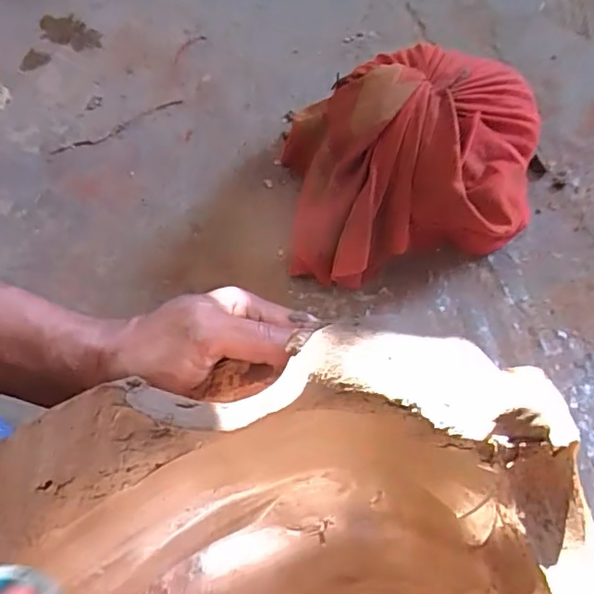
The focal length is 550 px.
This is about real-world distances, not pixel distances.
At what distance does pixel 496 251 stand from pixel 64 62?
47.1cm

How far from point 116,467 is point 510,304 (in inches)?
12.84

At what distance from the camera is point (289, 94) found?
1.745 ft

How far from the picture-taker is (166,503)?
0.307 metres

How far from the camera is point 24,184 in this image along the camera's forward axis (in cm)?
50.6

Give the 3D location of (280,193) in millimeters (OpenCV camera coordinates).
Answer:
(-14, -92, 487)

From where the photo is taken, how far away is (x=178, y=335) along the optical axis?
264 mm

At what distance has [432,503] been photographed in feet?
1.015

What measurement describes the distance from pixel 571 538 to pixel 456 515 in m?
0.057

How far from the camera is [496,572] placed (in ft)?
0.964

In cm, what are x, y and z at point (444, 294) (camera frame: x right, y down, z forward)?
(12.1, -0.2, 44.7)

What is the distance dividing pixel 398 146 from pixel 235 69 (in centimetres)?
24.1

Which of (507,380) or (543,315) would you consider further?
(543,315)

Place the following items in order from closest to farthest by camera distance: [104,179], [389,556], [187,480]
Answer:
[187,480] → [389,556] → [104,179]

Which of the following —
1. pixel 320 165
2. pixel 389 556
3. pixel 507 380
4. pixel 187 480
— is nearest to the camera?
pixel 507 380

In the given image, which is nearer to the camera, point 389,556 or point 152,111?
point 389,556

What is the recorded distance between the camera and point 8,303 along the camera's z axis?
0.912ft

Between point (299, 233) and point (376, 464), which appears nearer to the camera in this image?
point (376, 464)

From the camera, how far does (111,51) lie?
56.5cm

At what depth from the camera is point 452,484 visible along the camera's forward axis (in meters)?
0.290

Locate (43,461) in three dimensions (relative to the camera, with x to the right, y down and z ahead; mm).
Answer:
(-117, 76, 252)

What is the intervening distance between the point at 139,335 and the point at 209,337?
0.117ft

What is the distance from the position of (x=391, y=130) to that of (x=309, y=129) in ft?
0.285
